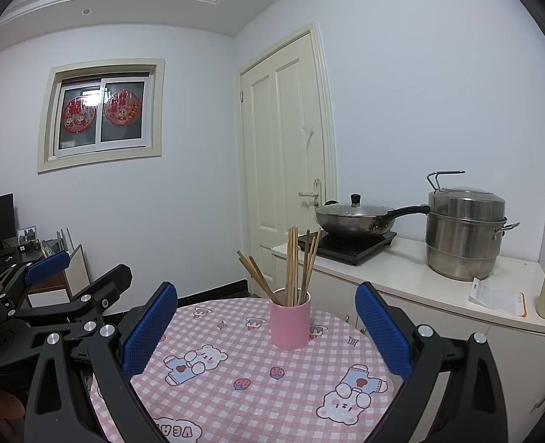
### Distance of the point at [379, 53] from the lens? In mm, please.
773 mm.

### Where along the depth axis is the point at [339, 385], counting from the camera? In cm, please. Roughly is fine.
29 cm.

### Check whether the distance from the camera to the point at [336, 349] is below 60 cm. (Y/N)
Y.

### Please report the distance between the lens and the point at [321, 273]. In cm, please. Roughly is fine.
67 cm.

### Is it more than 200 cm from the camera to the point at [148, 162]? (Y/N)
N.

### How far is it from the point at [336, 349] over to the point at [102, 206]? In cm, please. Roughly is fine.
166 cm.

